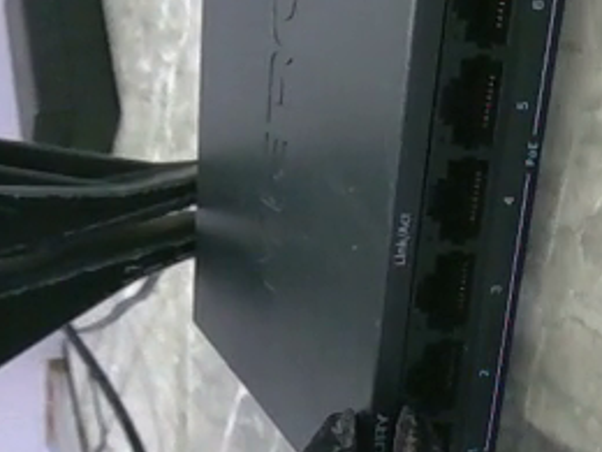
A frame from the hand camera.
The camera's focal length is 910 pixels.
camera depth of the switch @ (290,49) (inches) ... 6.6
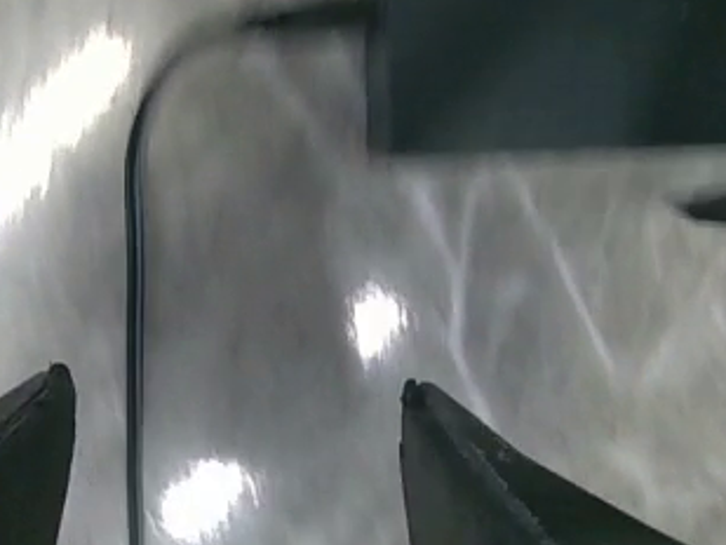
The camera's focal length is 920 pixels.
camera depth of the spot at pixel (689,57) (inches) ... 6.9
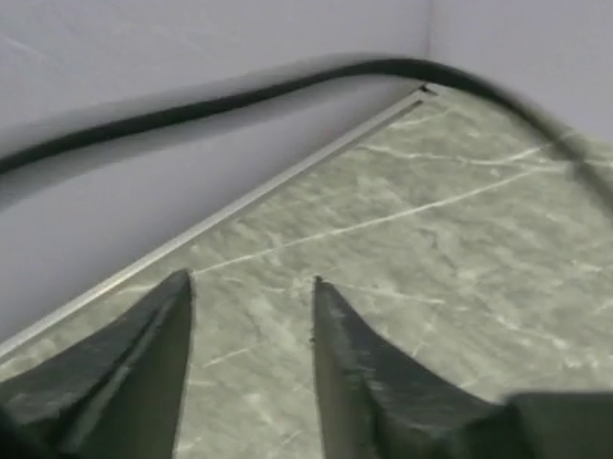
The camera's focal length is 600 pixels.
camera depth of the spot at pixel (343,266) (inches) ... 16.6
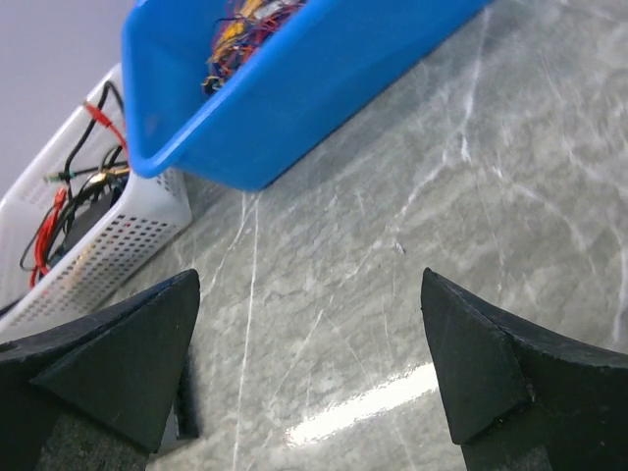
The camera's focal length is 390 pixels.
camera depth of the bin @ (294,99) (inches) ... 12.6
